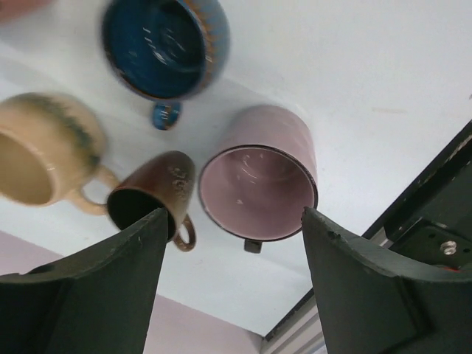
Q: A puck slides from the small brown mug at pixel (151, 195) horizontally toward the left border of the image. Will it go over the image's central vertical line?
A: No.
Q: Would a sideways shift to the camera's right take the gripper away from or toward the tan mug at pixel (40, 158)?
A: Away from.
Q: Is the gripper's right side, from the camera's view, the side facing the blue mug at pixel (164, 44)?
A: No.
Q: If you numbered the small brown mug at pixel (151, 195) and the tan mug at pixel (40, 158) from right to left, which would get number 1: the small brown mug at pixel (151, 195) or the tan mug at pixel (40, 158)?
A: The small brown mug.
